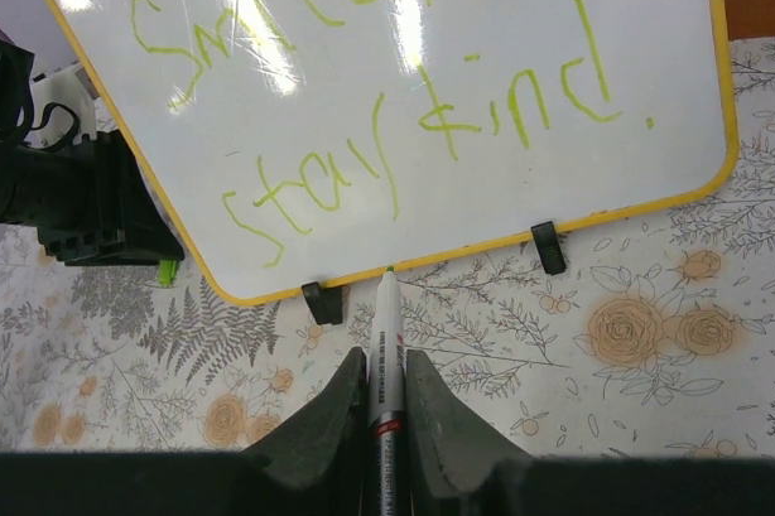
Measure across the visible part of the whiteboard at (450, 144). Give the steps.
Real span ≈ 36.0 cm
Opposite edges: (131, 144), (735, 144)
Span in the image = 735 − 131 = 604 px
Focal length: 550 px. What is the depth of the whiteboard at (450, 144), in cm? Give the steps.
Depth = focal length × real span ÷ span in the image = 550 × 36.0 ÷ 604 = 32.8 cm
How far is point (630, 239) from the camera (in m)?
0.329
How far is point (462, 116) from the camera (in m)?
0.301
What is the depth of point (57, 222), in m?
0.404
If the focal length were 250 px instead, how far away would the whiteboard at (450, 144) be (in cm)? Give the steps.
Depth = focal length × real span ÷ span in the image = 250 × 36.0 ÷ 604 = 14.9 cm
